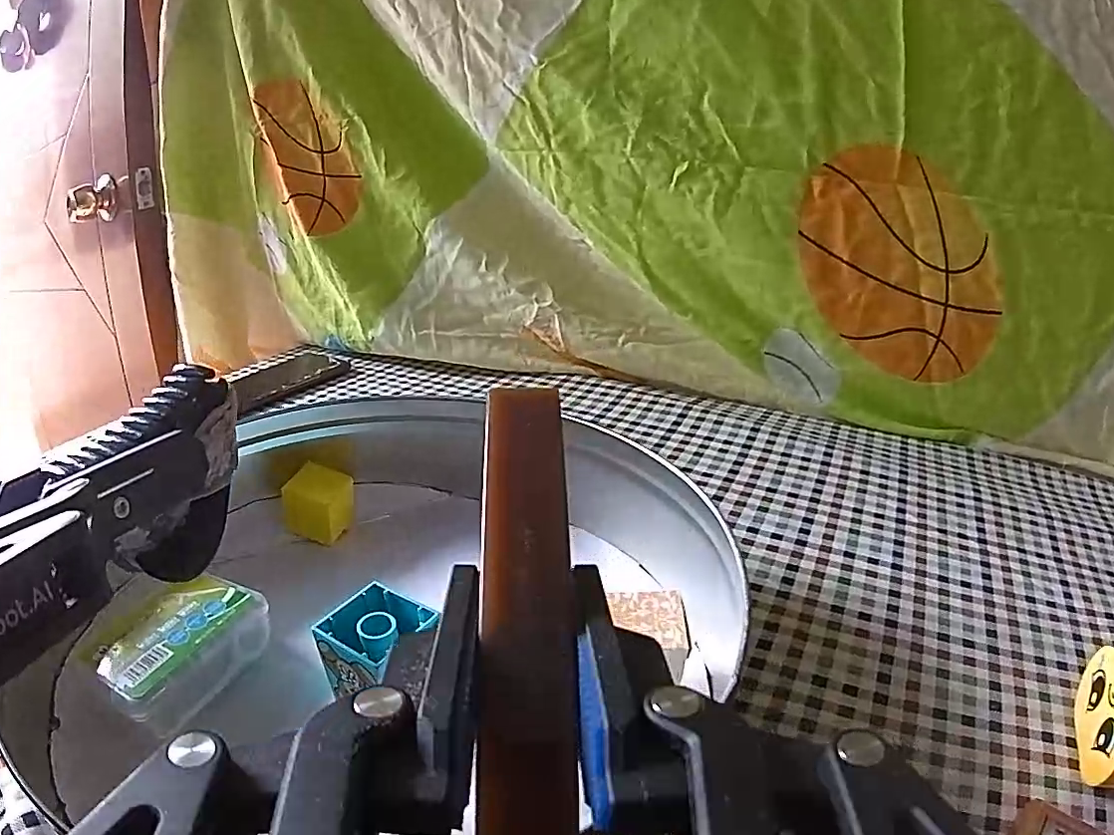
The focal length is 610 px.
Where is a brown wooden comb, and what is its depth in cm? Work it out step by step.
Position in the image: (524, 597)
Endpoints: (479, 644), (574, 644)
Apparent size = 574 - 479 = 95 px
Real size: about 1.6 cm
Distance = focal length * real size / apparent size = 610 * 1.6 / 95 = 10.3 cm
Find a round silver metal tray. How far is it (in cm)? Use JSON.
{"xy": [711, 537], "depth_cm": 20.9}
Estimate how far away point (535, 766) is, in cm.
8.9
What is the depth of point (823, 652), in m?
0.223
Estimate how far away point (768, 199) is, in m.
0.368
